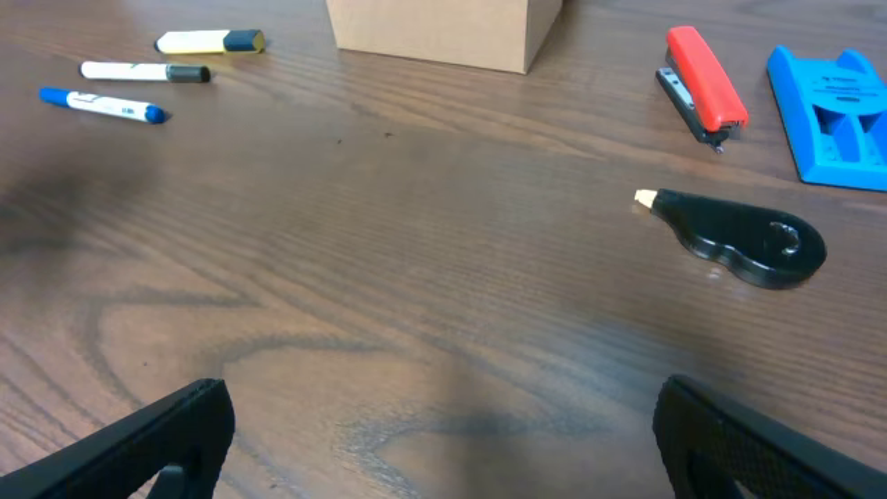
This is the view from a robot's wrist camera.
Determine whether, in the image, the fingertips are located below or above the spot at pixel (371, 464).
Above
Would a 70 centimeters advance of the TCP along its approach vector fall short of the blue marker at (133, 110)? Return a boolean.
False
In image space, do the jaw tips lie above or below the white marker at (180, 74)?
Below
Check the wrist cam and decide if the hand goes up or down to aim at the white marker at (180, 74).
up
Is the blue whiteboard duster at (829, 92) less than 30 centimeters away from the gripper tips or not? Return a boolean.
False
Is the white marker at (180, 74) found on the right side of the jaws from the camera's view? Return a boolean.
False
